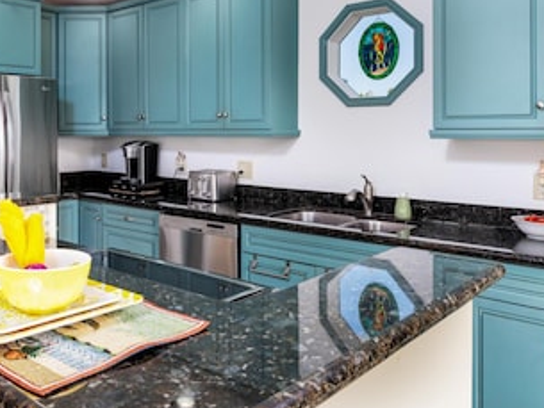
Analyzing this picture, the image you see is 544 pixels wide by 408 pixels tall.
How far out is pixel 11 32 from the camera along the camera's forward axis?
3473mm

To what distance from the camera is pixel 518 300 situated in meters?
2.44

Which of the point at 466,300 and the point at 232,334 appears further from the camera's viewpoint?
the point at 466,300

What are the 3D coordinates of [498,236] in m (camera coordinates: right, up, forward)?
(1.00, -0.12, 2.85)

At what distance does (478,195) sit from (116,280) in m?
2.41

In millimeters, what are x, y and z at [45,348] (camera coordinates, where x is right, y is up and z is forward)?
(-327, -208, 785)

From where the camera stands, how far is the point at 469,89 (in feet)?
9.16

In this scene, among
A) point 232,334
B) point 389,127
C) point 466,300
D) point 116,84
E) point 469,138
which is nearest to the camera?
point 232,334

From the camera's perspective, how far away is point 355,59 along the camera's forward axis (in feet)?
11.4

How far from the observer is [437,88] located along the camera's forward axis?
288 centimetres

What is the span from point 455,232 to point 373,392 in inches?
75.4

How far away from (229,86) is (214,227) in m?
0.96

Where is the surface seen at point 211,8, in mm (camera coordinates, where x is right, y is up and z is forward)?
(-401, 1311, 3592)

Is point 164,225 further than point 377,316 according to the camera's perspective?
Yes

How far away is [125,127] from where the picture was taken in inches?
163

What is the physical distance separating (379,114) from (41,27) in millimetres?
2559

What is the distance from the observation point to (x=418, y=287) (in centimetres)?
120

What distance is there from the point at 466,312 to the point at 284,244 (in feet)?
5.14

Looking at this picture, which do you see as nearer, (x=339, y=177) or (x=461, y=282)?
(x=461, y=282)

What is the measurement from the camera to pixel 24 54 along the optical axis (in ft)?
11.7

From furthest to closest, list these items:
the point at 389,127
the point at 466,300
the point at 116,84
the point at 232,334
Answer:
the point at 116,84 > the point at 389,127 > the point at 466,300 > the point at 232,334

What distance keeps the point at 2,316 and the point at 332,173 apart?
2867 millimetres

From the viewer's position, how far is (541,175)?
2956 millimetres
